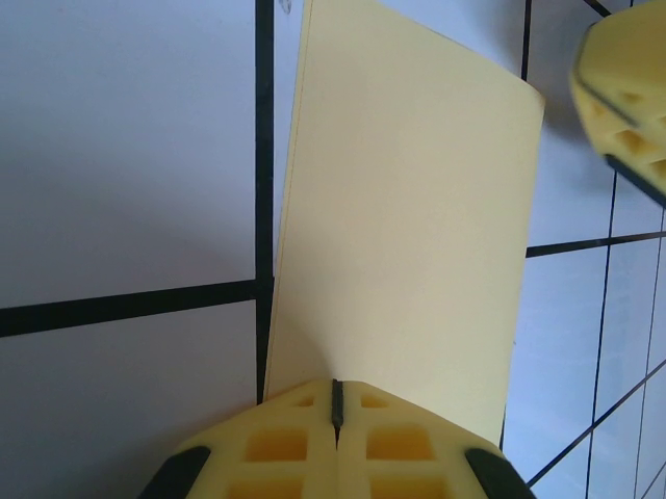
### So how far away from us is point (255, 134) in this picture? Use a full sentence.
Point (255, 134) sits 7.7 centimetres from the camera.

### What's the length of the vector from point (654, 326) to point (533, 460)? Use a full sentence.
The segment joining point (654, 326) and point (533, 460) has a length of 17.8 centimetres.

### Less than 5.3 centimetres between the lens and point (383, 339)? Write 1 for yes and 0 for no.
0

### Find the distance between point (283, 152) and the camera. Use a full sentence.
The distance from the camera to point (283, 152) is 8.2 centimetres.

### how far away is point (533, 460) from the camera in this shot
Use a full sentence.
The estimated depth of point (533, 460) from the camera is 17.4 centimetres.

### Answer this for the image: point (654, 326) closer to the camera than point (498, 363)? Write 1 for yes and 0 for no.
0

### What's the distance to point (295, 316) from the camera position? Use a full sentence.
By my estimate, point (295, 316) is 8.7 centimetres from the camera.

### In the actual world, point (383, 339) is how far from point (295, 316)? Use a full sentence.
The straight-line distance between point (383, 339) and point (295, 316) is 2.9 centimetres.

